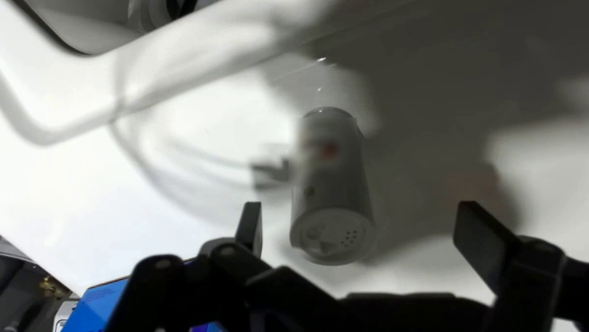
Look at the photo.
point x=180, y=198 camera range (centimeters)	27.7
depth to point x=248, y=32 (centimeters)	22.8
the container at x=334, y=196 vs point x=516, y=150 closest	container at x=334, y=196
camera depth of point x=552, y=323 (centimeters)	7.9
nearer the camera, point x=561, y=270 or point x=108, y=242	point x=561, y=270
